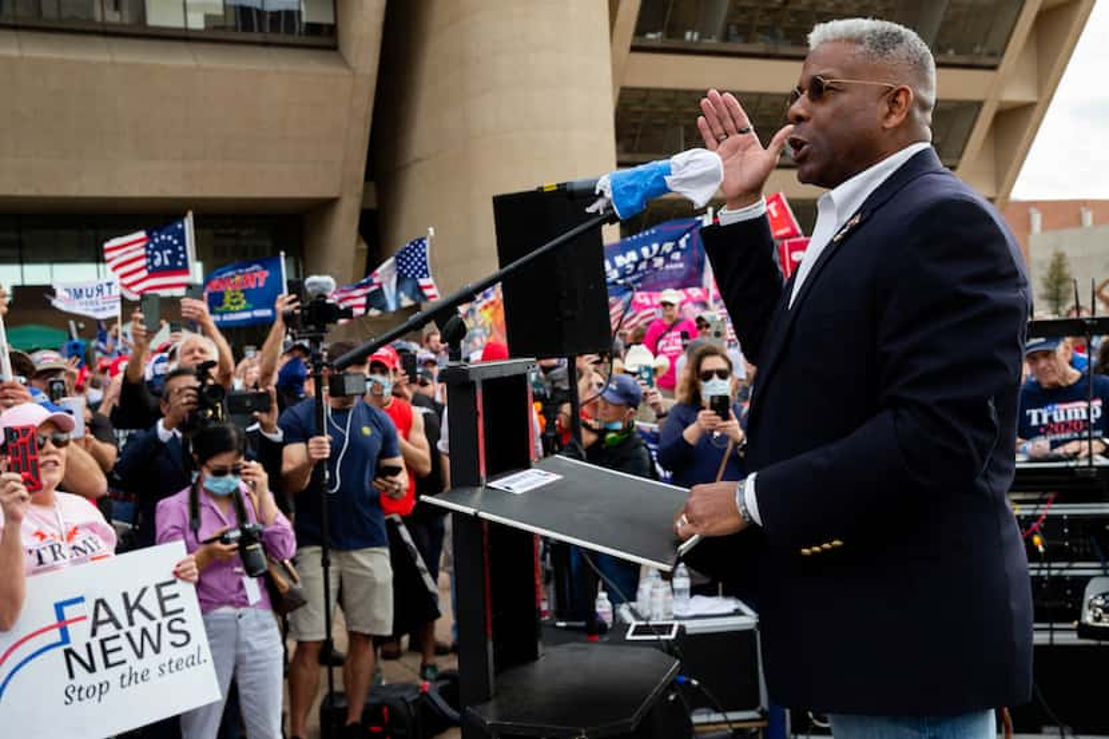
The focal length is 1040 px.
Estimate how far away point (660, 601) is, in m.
5.36
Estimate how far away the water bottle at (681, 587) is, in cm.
580.5
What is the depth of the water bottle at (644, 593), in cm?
552.1
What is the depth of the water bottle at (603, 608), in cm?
575.4
